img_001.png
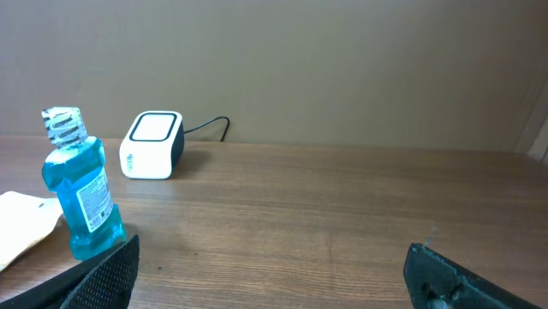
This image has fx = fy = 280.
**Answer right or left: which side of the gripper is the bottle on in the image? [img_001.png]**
left

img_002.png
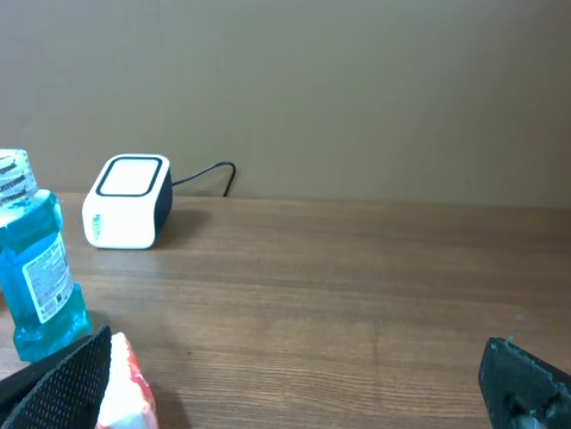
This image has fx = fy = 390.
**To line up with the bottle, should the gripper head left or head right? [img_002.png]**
left

